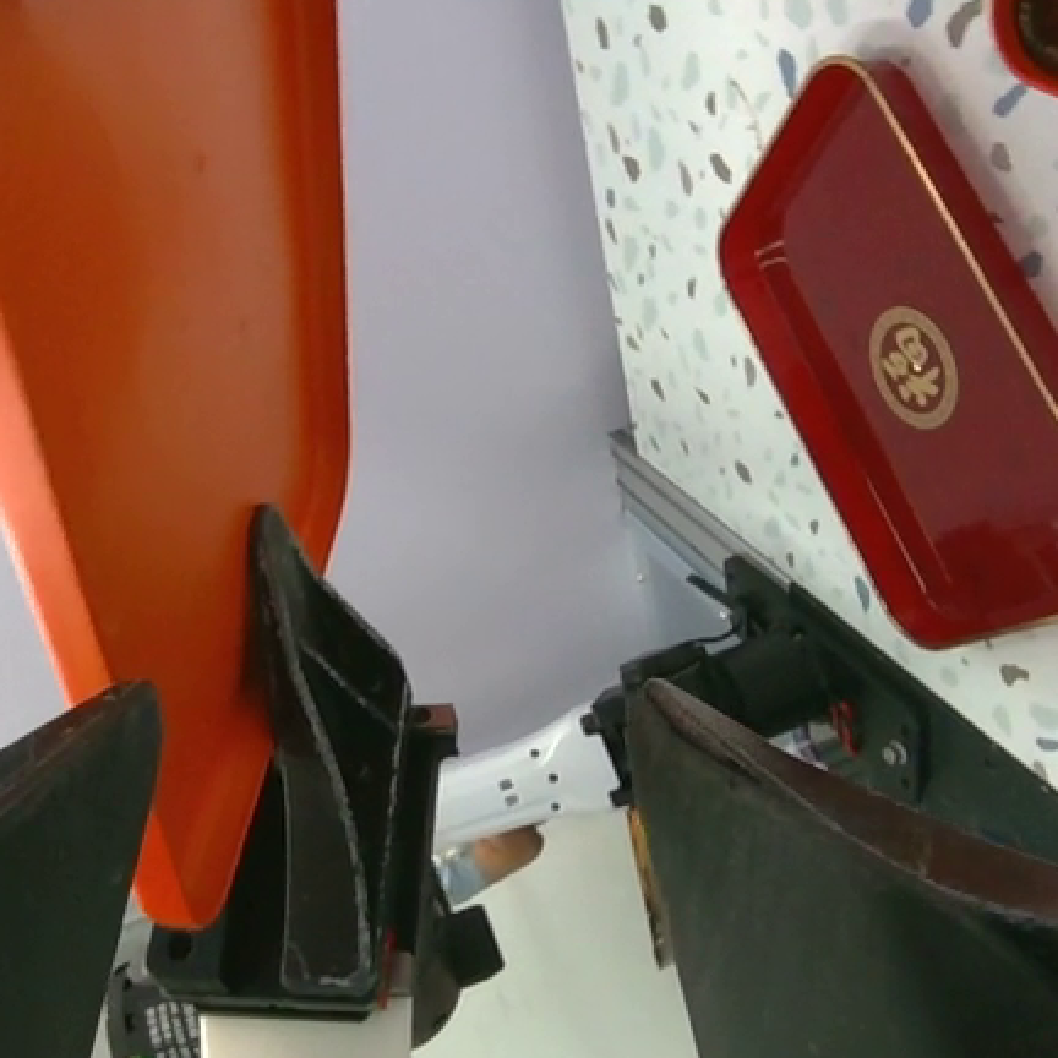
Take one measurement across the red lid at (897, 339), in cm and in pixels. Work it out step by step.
True span ≈ 24.1 cm
Edge pixels: (779, 131), (1055, 616)
Span in pixels = √((1055 - 779)² + (616 - 131)²) = 558 px
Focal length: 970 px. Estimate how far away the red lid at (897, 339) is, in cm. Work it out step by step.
Depth = focal length · true span / span in pixels = 970 · 24.1 / 558 = 41.9 cm
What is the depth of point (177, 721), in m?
0.19
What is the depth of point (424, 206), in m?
0.70
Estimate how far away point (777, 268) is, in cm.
49.7
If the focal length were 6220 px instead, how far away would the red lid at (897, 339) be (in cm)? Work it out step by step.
Depth = focal length · true span / span in pixels = 6220 · 24.1 / 558 = 268.6 cm
